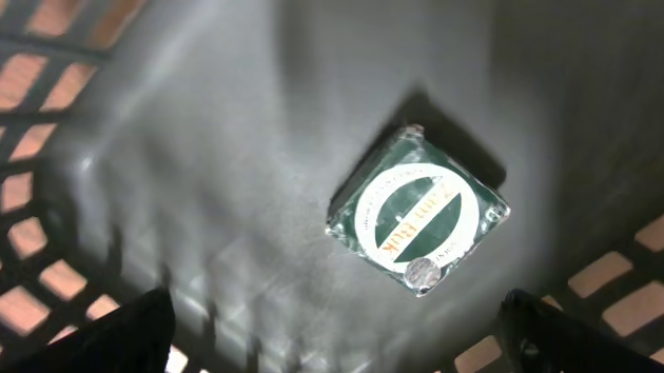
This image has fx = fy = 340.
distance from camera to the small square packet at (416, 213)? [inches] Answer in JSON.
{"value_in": 6.1}
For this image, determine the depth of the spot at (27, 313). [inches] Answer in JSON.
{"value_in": 6.3}
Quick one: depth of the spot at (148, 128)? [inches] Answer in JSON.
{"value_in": 7.0}
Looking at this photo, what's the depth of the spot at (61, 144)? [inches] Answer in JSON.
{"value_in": 6.7}
